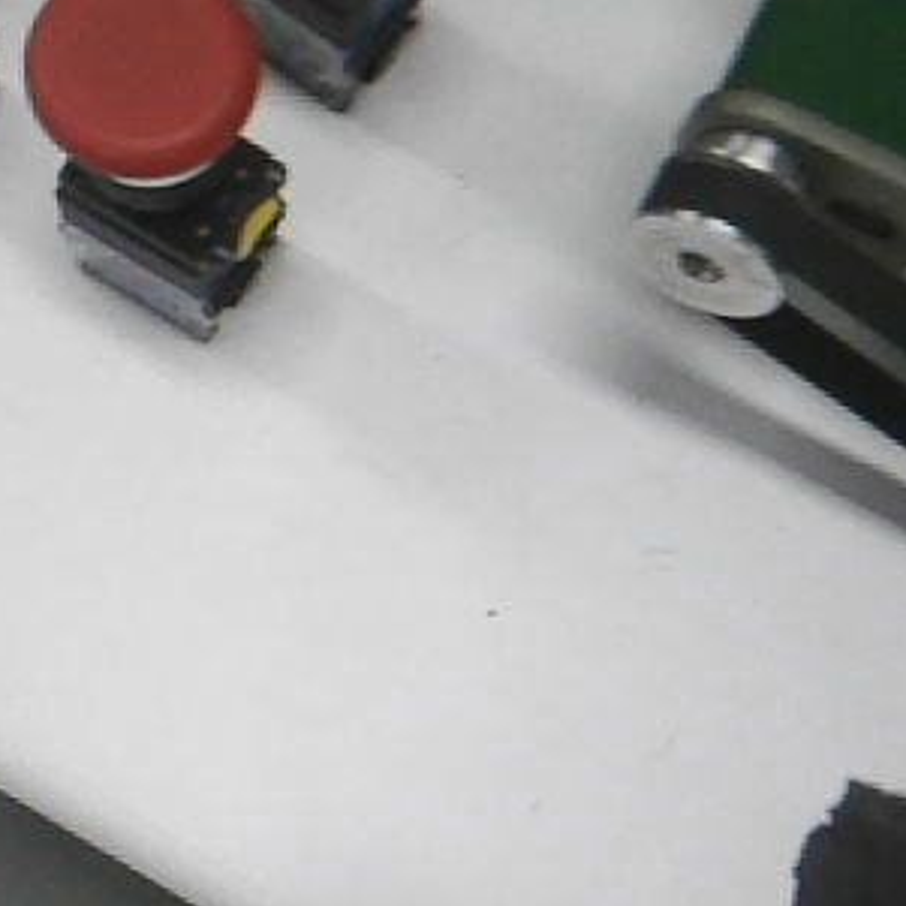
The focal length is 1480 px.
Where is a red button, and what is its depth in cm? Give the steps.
Pixel: (145, 52)
Endpoints: (28, 69), (260, 69)
Size in pixels = 260 - 28 = 232 px
Physical size ≈ 3.7 cm
Depth = focal length × physical size / size in pixels = 1480 × 3.7 / 232 = 23.6 cm
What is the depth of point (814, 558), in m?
0.297
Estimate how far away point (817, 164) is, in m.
0.242
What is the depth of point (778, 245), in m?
0.237
